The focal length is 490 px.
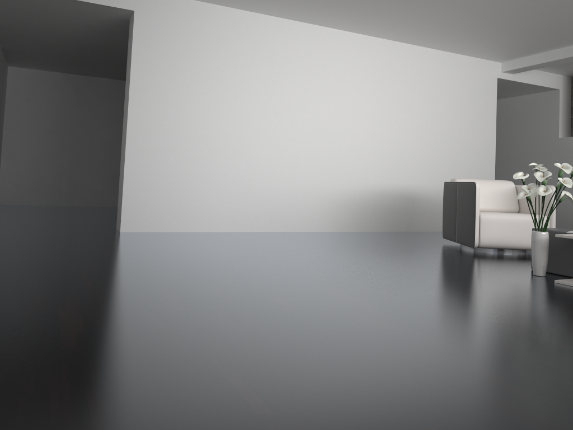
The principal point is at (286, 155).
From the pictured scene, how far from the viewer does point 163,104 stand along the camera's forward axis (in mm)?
5167

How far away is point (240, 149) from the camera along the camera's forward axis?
552 cm

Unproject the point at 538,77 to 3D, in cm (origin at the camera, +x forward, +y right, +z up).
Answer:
(769, 393, 122)

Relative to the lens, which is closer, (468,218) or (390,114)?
(468,218)

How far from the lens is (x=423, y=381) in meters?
1.48

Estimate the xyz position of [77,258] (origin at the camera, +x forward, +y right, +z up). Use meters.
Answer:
(3.30, -1.40, -0.69)

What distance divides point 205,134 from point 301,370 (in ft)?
13.3

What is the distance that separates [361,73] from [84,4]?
10.8 feet

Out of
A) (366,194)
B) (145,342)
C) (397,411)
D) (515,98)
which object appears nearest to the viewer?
(397,411)

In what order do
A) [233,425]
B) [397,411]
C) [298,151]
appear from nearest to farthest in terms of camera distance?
[233,425] < [397,411] < [298,151]

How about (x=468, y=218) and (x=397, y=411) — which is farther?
(x=468, y=218)

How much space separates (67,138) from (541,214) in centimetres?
748

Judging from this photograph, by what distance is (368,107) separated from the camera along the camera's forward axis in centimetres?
629

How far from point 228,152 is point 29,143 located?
4.51m

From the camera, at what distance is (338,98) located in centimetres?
610

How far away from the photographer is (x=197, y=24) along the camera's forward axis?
535cm

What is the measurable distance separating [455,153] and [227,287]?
16.7 ft

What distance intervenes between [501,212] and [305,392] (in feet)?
12.9

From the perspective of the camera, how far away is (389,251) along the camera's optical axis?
440 centimetres

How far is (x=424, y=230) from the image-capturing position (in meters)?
6.63

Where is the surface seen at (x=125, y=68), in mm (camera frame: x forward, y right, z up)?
(7841, -2569, 1388)

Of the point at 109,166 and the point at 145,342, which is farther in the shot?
the point at 109,166

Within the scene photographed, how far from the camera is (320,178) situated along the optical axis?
5.96 m
